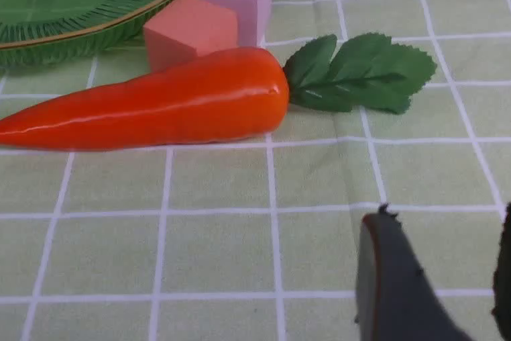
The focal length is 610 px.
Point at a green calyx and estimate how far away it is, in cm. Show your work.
Position in the image: (378, 71)
Endpoints: (283, 70), (432, 74)
Apparent size = sqrt((432 - 283)^2 + (74 - 70)^2) = 149 px
True size ≈ 6.6 cm
Distance = focal length * true size / apparent size = 610 * 6.6 / 149 = 27.0 cm
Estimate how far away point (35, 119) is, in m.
0.289
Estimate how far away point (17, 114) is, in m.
0.294
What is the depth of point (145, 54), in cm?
34.9
